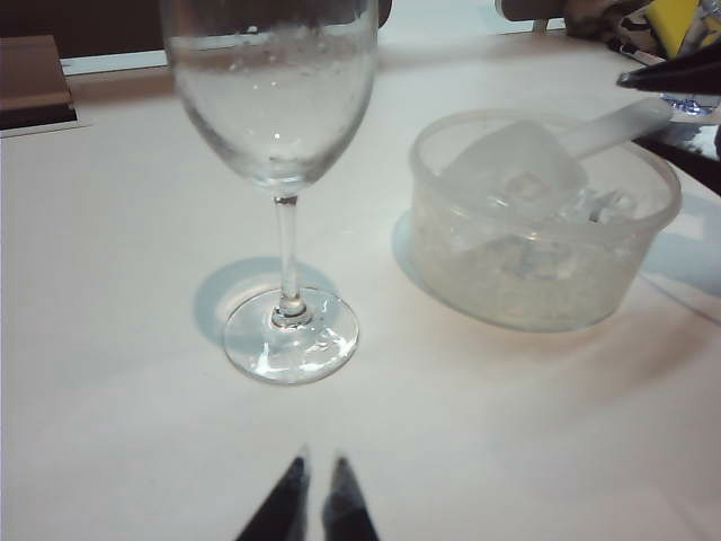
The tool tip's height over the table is 116 millimetres.
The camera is 205 millimetres above the table.
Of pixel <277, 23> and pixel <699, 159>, pixel <699, 159> is lower.
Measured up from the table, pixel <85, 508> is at 0 millimetres.
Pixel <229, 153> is 114 millimetres above the table.
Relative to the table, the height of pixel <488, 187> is 46 millimetres.
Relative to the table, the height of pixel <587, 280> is 38 millimetres.
